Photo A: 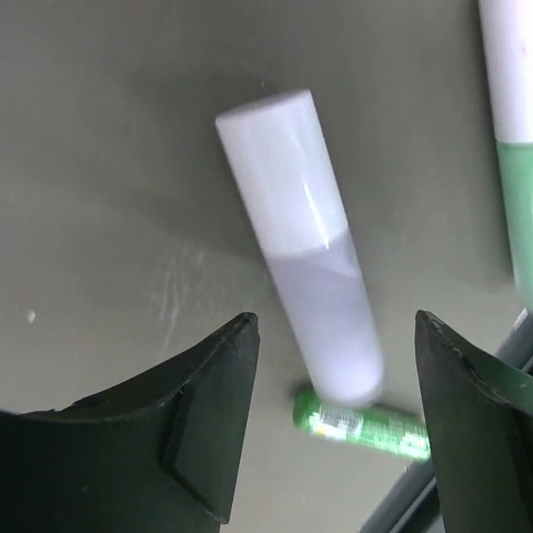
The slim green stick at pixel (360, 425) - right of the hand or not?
Yes.
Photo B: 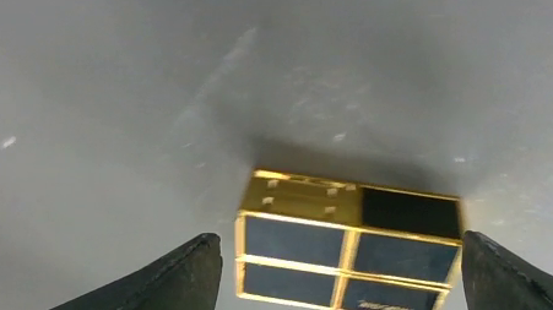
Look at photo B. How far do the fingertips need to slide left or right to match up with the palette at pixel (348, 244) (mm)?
Right: 3 mm.
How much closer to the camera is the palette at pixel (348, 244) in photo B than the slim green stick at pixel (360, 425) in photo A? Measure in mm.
40 mm.
